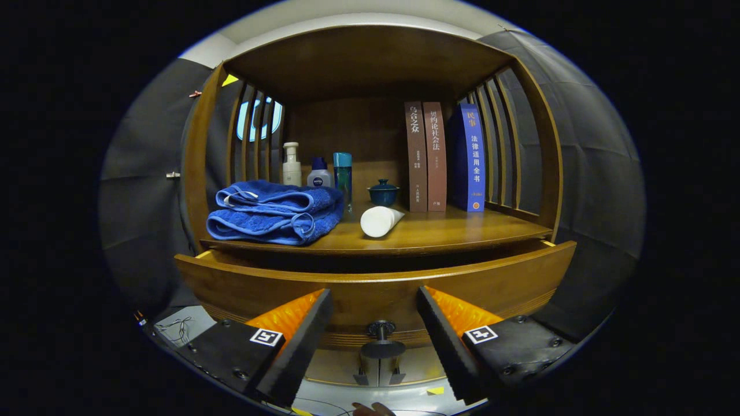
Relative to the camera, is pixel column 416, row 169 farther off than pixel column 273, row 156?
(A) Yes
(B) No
B
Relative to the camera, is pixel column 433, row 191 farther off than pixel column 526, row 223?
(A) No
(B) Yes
B
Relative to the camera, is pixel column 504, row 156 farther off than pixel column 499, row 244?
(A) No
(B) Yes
B
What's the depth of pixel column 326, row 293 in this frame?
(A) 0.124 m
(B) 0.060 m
A
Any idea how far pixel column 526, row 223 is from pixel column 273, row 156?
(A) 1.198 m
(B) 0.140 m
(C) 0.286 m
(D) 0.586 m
D
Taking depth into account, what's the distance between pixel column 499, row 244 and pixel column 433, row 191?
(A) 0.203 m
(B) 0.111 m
A
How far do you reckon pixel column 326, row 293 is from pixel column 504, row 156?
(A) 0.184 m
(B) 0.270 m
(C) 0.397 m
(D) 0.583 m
C
